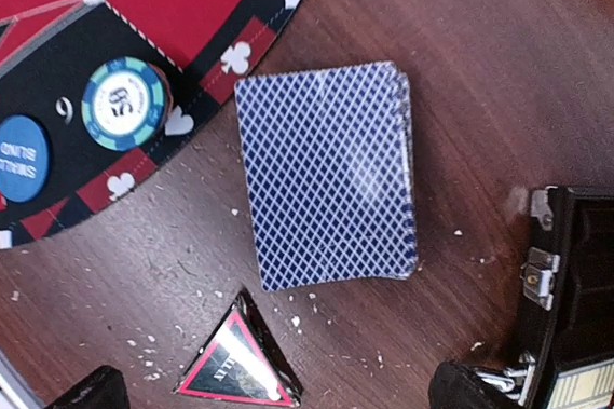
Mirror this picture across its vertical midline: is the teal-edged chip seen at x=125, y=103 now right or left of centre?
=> right
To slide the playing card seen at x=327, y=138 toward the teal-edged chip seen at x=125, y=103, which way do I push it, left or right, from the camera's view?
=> left
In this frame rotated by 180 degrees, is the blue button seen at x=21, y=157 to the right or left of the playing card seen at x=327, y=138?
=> right
